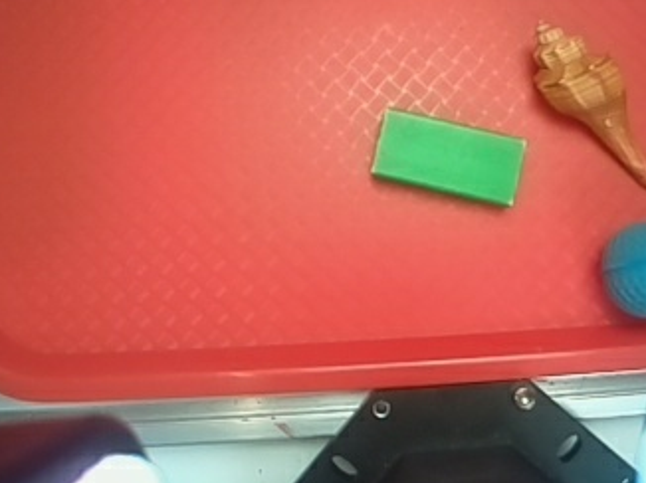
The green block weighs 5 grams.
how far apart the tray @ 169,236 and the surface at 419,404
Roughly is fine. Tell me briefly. The 3D distance between the tray @ 169,236 and the surface at 419,404 comes to 128 millimeters.
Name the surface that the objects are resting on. a red plastic tray
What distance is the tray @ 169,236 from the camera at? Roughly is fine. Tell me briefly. The estimated depth of the tray @ 169,236 from the camera is 292 millimeters.
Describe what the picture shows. A green rectangular block, a brown spiral shell and a blue ridged ball sit on a red textured tray, with dark parts of a gripper along the bottom edge.
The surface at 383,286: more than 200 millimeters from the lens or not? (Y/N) Y
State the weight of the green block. 5 grams
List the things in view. green block, spiral shell, blue ridged round object, red tray, black bracket with screws
